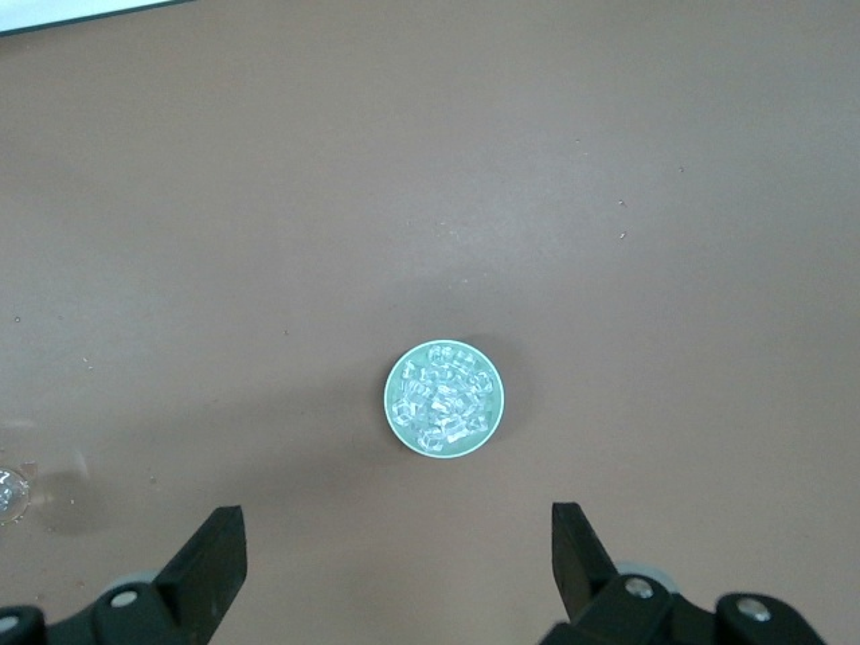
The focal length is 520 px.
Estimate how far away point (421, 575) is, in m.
0.645
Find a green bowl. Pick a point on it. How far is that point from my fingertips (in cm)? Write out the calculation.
Where the fingertips would meet: at (398, 513), depth ≈ 16.4 cm
Green bowl: at (493, 403), depth ≈ 58.7 cm
Ahead = object depth - fingertip depth = 58.7 - 16.4 = 42.3 cm
Right of the fingertips ≈ 7.9 cm
Down from the fingertips ≈ 2.9 cm
Straight-line distance = √(ahead² + right² + down²) = √(42.3² + 7.9² + 2.9²) = 43.1 cm
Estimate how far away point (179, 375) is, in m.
0.630
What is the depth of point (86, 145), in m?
0.613
